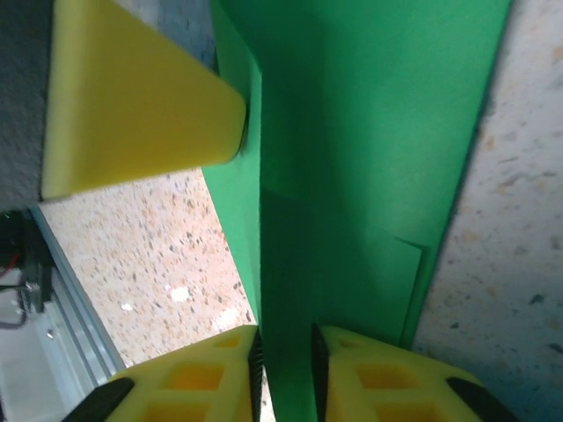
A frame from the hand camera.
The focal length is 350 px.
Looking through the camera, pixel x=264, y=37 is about 10.3 cm away.
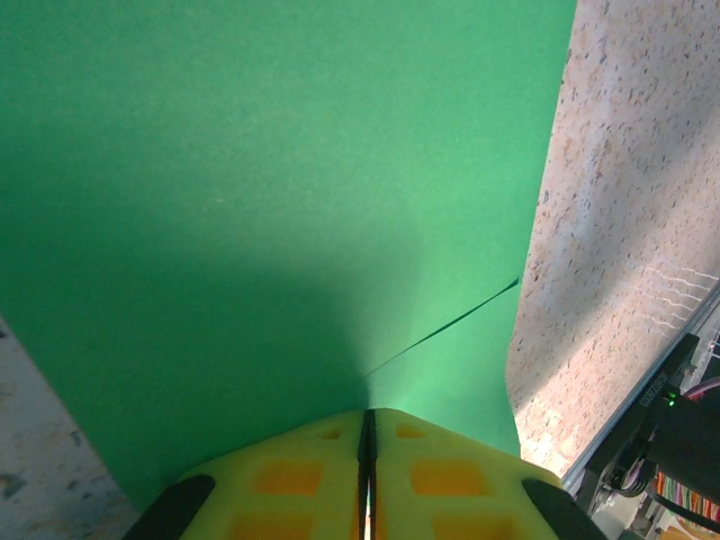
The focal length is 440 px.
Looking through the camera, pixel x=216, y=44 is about 4.8 cm away.
